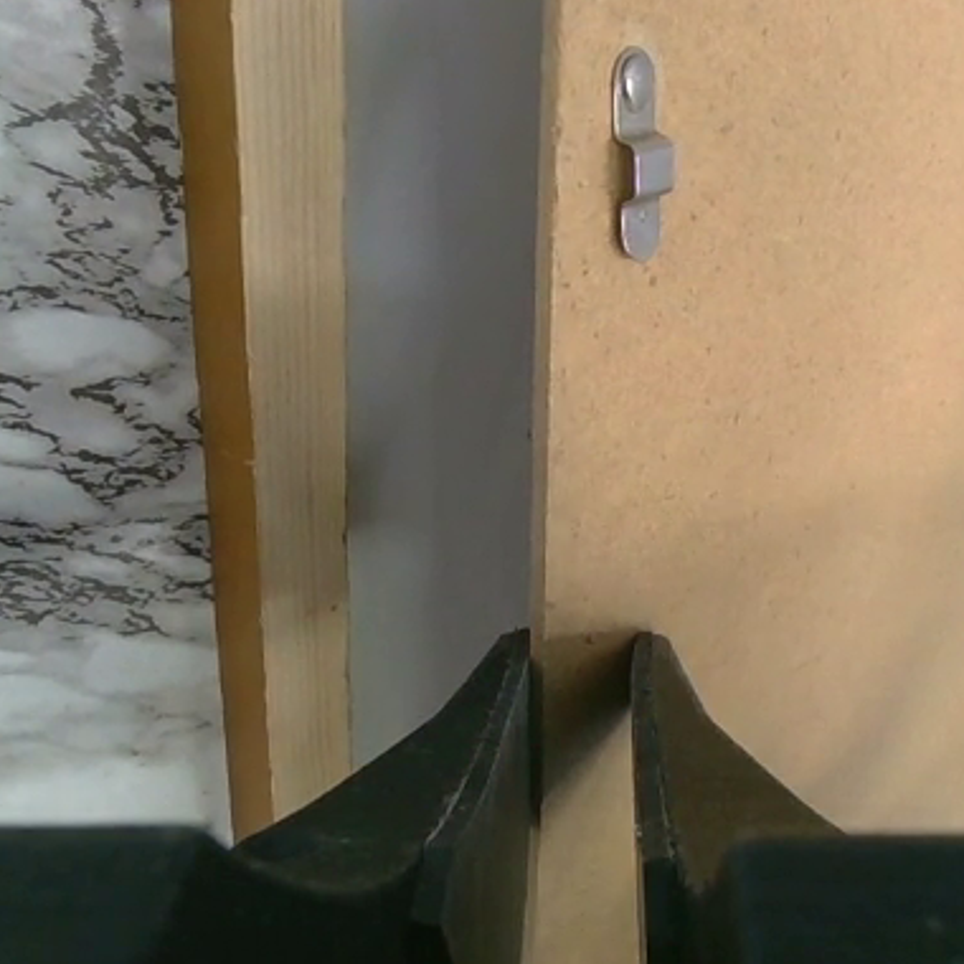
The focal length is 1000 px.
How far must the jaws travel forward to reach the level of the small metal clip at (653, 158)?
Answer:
around 3.1 centimeters
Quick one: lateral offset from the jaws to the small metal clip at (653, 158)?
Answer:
1.0 centimeters to the right
